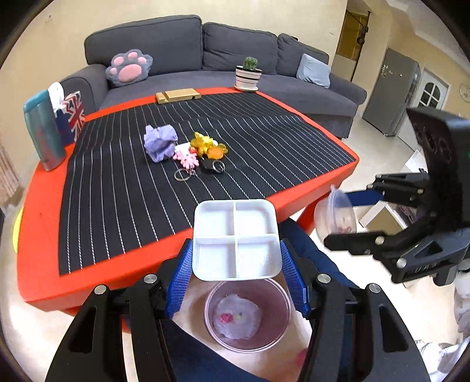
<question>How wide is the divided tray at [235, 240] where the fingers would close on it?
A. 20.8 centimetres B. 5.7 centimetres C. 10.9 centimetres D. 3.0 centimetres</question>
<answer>B</answer>
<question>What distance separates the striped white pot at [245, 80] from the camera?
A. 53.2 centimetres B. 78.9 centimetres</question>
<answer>A</answer>
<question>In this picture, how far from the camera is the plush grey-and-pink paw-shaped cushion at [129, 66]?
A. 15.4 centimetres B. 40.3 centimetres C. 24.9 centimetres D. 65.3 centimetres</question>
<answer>D</answer>
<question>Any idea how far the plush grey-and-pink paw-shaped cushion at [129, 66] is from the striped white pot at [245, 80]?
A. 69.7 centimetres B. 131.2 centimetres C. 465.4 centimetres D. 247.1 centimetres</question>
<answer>A</answer>
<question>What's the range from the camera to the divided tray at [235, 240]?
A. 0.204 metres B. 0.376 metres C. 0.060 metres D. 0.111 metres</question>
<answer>D</answer>
